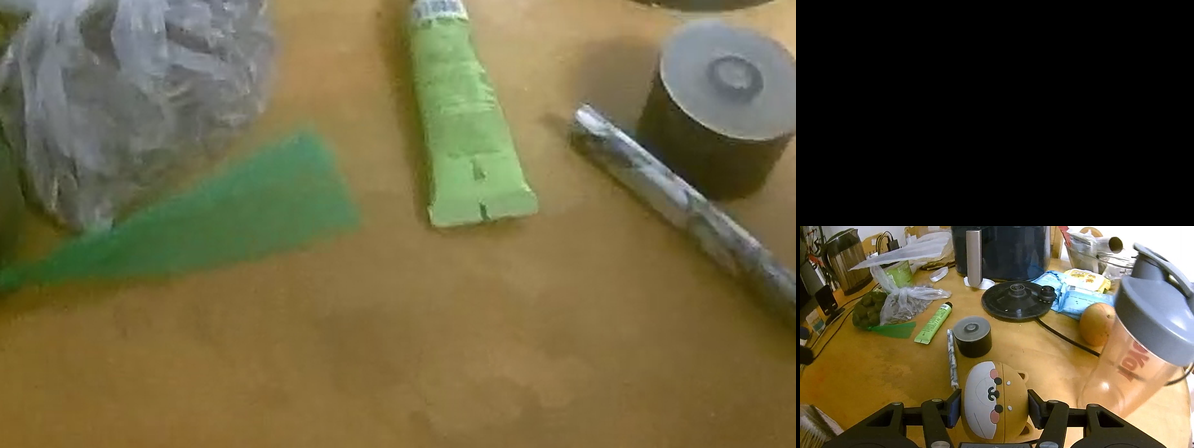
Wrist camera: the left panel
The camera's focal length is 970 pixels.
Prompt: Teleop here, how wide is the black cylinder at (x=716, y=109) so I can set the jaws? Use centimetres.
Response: Approx. 5.1 centimetres.

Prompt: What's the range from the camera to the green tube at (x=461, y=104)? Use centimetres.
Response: Approx. 32.2 centimetres.

